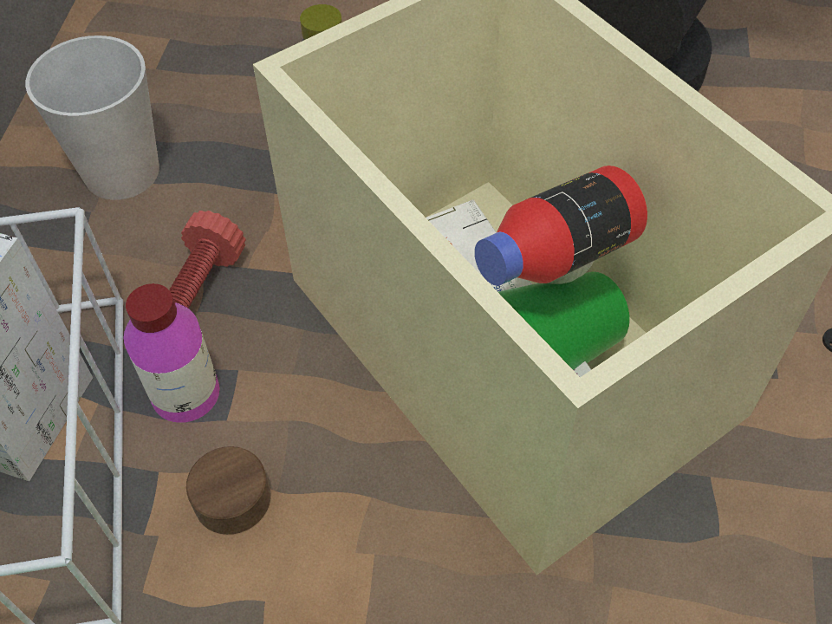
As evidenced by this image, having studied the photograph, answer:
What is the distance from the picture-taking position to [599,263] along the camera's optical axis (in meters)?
0.75

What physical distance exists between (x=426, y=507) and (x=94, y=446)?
241 millimetres

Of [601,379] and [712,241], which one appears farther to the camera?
[712,241]

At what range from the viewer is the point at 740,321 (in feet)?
1.74

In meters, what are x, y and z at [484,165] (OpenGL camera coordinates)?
(0.057, 0.121, -0.818)

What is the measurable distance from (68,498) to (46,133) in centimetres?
44.2

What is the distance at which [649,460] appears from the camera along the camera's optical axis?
61.7 cm

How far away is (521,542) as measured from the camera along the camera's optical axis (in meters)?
0.64

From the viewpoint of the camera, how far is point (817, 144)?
2.831 feet

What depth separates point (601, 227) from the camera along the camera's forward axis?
604 millimetres

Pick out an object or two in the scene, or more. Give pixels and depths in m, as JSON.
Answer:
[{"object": "bottle", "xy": [170, 354], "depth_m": 0.646}, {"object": "cup", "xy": [106, 133], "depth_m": 0.762}]

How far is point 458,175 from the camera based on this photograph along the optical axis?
0.80m

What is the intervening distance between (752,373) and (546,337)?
0.433 ft

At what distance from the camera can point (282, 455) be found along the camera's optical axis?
0.69m

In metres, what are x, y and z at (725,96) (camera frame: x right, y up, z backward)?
(0.283, 0.197, -0.899)

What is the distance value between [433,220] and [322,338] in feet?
0.41

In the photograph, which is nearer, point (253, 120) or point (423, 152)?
point (423, 152)

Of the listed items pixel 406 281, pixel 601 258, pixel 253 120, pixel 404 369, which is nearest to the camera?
pixel 406 281
